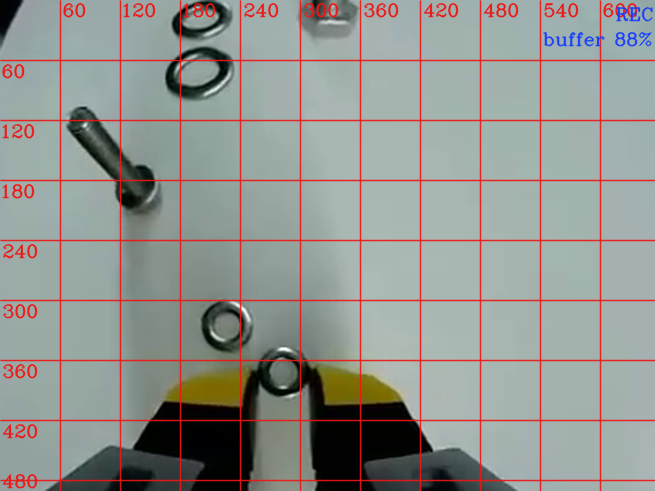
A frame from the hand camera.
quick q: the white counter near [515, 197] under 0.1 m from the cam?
No.

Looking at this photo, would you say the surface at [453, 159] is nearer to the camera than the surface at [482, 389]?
No.

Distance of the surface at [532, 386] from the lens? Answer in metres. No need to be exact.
0.14 m.

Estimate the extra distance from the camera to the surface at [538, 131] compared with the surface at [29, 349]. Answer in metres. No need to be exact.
0.06 m farther.

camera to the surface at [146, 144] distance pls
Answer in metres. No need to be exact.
Somewhere near 0.14 m.

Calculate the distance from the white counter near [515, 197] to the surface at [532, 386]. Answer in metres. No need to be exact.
Somewhere around 0.09 m.

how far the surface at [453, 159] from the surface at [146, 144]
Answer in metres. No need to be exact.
Looks like 0.15 m.

